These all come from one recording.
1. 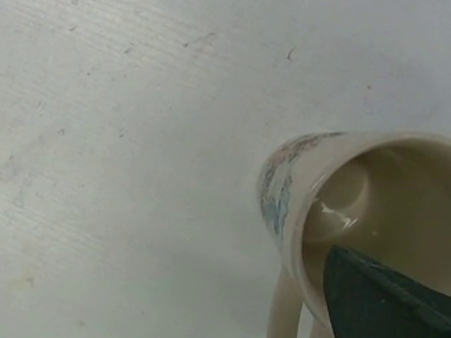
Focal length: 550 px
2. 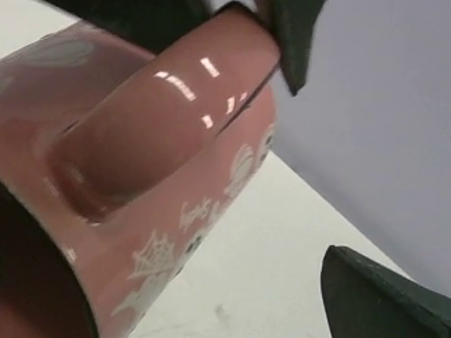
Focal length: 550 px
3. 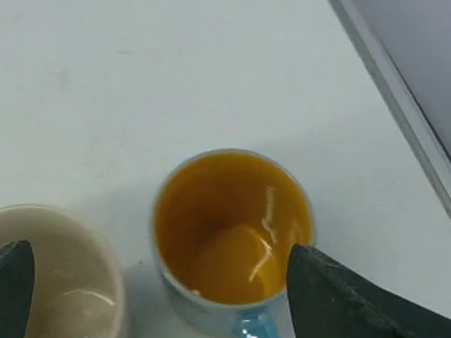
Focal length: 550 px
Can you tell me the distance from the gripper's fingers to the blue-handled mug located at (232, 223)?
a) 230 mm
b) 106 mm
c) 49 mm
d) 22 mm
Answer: a
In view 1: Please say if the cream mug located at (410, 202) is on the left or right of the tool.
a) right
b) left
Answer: a
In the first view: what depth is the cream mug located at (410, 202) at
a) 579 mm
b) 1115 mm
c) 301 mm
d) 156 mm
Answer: c
